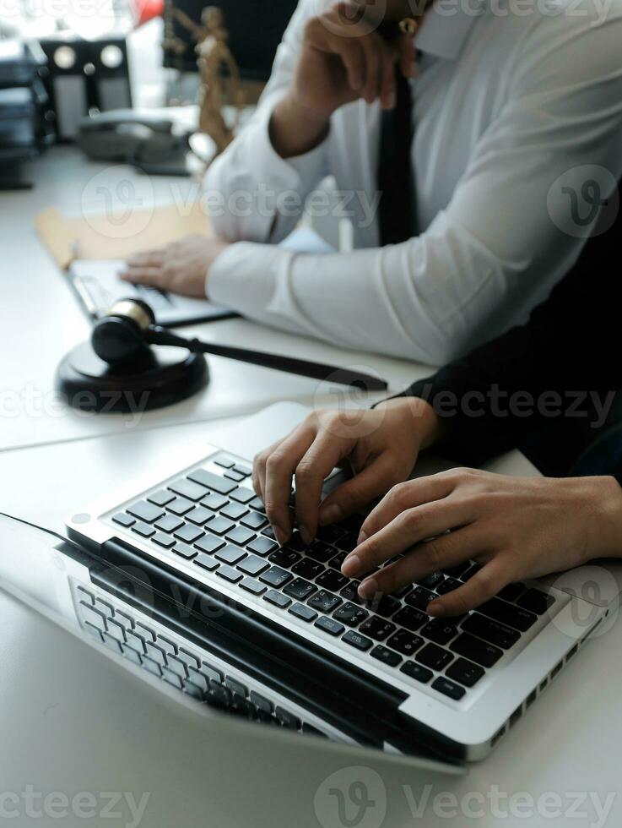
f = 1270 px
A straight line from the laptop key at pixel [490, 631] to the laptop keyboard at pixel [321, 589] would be 4 inches long.
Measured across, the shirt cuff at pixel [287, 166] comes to 3 inches.
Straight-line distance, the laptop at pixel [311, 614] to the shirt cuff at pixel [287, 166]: 29 inches.
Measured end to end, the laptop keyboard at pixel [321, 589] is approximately 10 inches.
